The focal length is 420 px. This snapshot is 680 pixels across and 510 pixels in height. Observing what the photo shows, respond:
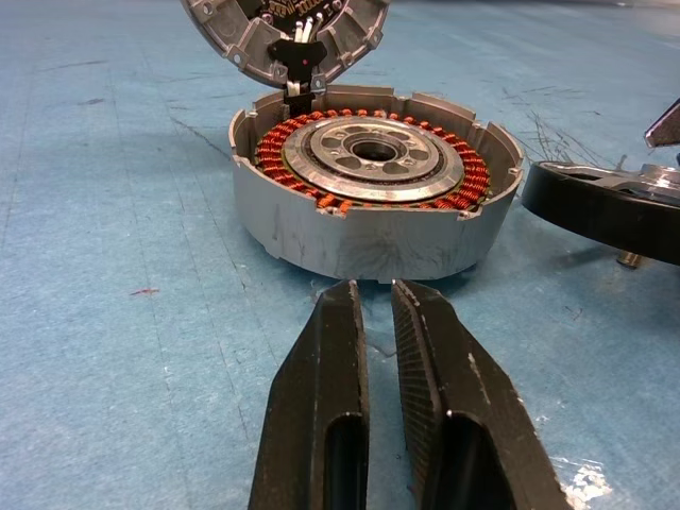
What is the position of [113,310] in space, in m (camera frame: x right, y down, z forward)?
(-0.063, 0.015, 0.114)

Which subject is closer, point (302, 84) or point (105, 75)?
point (302, 84)

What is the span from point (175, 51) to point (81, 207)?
19.9 cm

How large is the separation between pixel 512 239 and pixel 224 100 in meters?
0.174

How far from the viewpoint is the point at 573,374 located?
0.369 ft

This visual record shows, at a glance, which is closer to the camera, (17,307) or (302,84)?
(17,307)

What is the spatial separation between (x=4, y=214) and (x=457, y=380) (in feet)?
0.520

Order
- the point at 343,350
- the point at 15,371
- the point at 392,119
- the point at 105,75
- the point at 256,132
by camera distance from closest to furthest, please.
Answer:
the point at 343,350
the point at 15,371
the point at 256,132
the point at 392,119
the point at 105,75

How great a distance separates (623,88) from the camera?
0.331 meters

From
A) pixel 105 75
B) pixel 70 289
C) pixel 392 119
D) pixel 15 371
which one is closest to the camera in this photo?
pixel 15 371

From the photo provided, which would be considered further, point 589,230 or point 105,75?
point 105,75

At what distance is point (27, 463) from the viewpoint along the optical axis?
0.271 ft

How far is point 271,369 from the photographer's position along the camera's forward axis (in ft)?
0.345

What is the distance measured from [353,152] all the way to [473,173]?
1.65 inches

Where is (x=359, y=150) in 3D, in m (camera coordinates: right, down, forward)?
(0.007, -0.039, 0.150)

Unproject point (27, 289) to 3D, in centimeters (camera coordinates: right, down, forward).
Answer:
(-8.9, 0.9, 11.7)

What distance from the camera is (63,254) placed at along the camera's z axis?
12.9 cm

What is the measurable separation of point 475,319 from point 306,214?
6.0cm

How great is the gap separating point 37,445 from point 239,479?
4.3 centimetres

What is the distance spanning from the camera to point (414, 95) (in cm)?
17.2

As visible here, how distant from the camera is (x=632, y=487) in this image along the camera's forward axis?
9.0 cm

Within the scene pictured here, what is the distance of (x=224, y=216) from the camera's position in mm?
153

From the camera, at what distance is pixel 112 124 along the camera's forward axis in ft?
0.656
